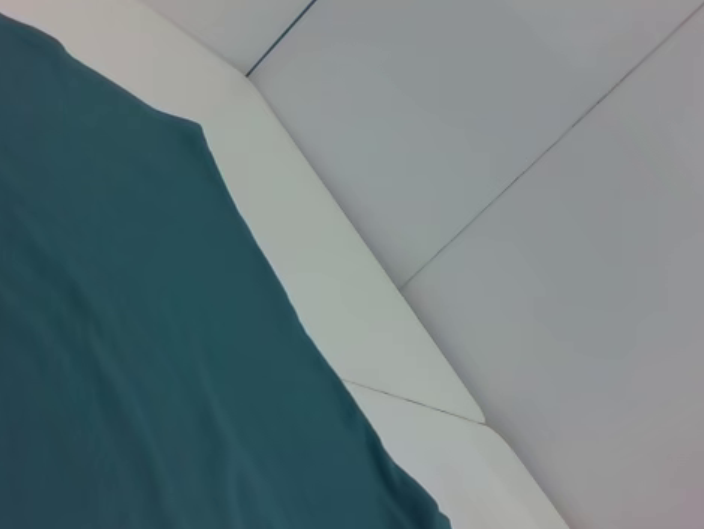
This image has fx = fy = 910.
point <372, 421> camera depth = 66 centimeters
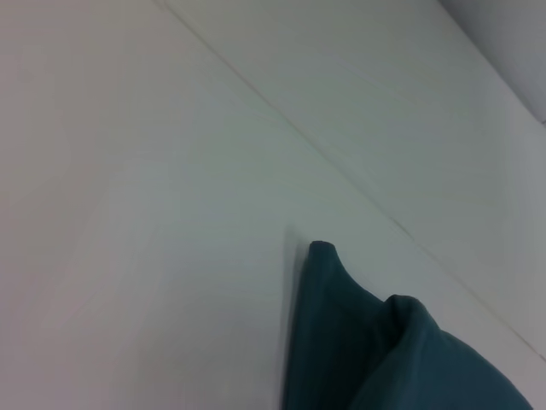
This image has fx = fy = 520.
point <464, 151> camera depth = 53 centimeters
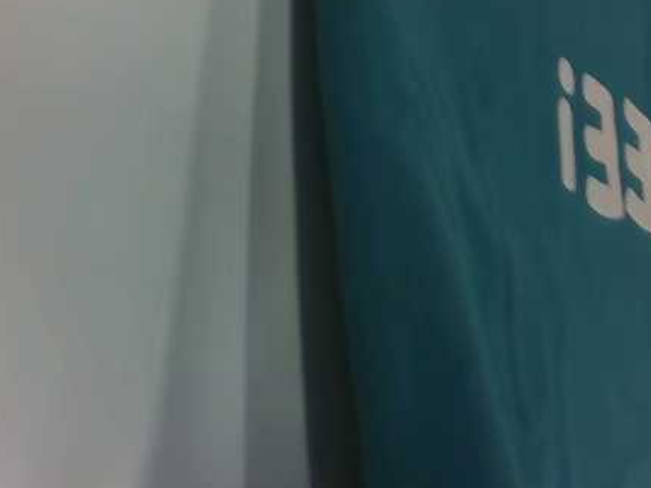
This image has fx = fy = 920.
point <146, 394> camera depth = 17 centimeters
